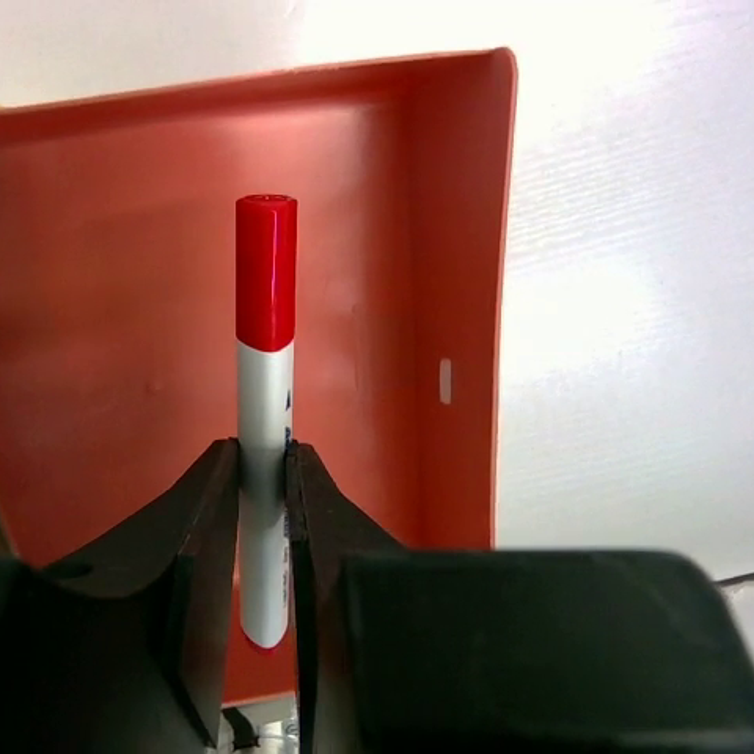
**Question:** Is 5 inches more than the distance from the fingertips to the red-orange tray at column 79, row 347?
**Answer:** Yes

